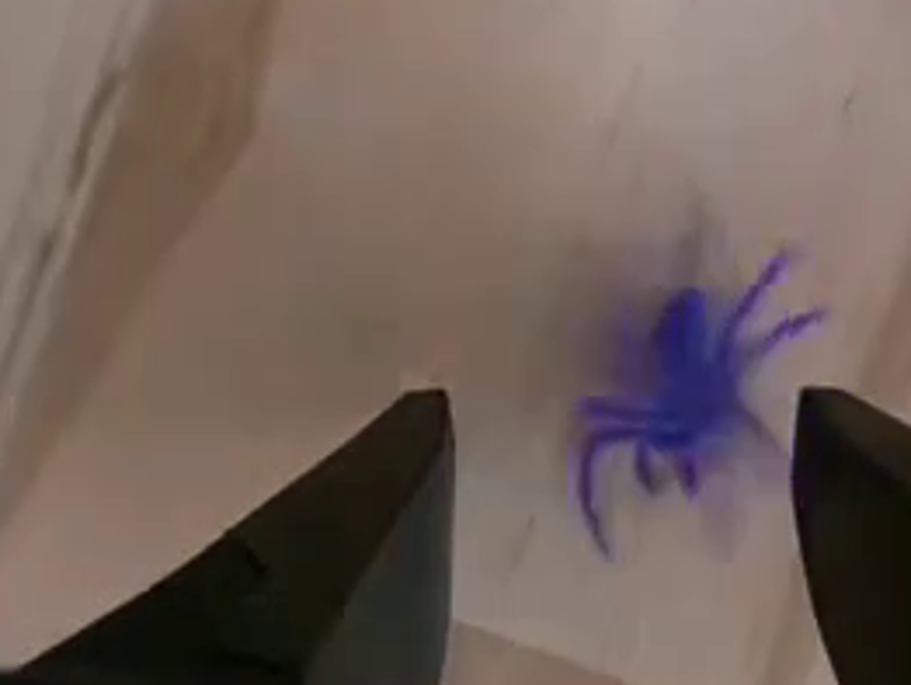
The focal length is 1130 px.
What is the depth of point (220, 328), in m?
0.116
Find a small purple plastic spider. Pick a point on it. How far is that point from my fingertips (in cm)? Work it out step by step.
Where the fingertips would meet: pixel (641, 434), depth: about 10.9 cm
Small purple plastic spider: pixel (676, 415), depth: about 11.6 cm
Forward = object depth - fingertip depth = 11.6 - 10.9 = 0.7 cm
Right of the fingertips: about 0.4 cm
Down from the fingertips: about -0.1 cm
Total distance = sqrt(forward^2 + right^2 + down^2) = sqrt(0.7^2 + 0.4^2 + (-0.1)^2) = 0.8 cm
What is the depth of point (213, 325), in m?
0.116
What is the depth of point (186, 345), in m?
0.116
